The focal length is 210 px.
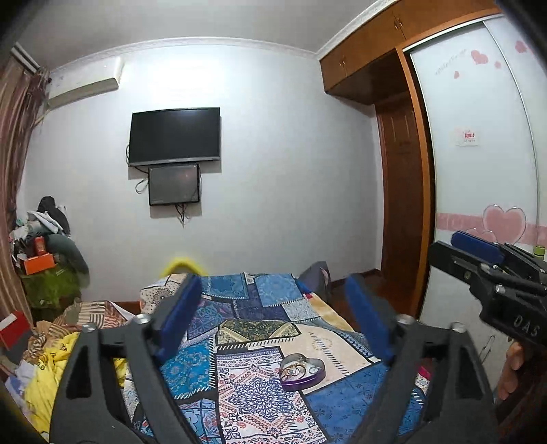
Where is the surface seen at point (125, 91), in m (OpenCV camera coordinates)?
(-1.263, -1.095, 1.198)

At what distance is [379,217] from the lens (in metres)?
2.17

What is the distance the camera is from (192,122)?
139.1 centimetres

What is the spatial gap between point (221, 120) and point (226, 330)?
1.53 metres

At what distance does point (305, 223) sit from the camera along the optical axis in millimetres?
1871

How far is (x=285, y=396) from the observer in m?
0.31

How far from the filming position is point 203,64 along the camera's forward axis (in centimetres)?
140.8

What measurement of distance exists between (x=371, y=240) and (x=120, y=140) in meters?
2.67

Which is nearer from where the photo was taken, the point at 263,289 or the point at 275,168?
the point at 263,289

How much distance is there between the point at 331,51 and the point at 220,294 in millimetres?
2305

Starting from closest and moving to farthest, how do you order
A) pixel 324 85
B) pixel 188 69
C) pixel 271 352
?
pixel 271 352 → pixel 188 69 → pixel 324 85

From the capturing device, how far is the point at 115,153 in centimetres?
125.1

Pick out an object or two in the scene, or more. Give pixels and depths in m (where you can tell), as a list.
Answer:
- purple heart-shaped tin [303,371]: 0.364 m
- sliding wardrobe door [479,171]
- patchwork bedspread [246,307]: 0.852 m

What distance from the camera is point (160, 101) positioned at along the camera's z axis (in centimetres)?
133.5

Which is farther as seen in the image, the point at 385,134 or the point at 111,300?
the point at 385,134

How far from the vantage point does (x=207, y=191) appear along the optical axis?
155.4cm

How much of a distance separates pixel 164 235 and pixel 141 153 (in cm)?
66.0

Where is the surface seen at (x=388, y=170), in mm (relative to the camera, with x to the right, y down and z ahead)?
(1231, -541, 1990)
